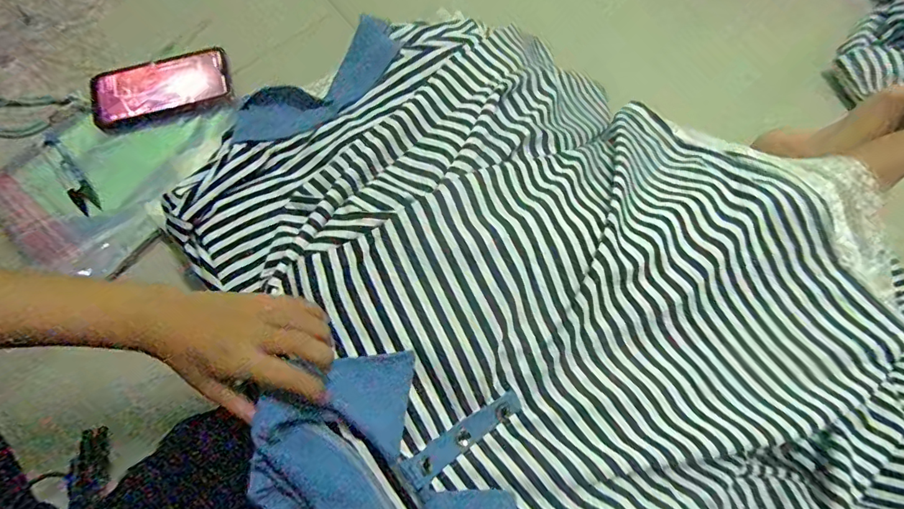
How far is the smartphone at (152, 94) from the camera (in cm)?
60.5
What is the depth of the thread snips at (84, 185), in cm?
57.1
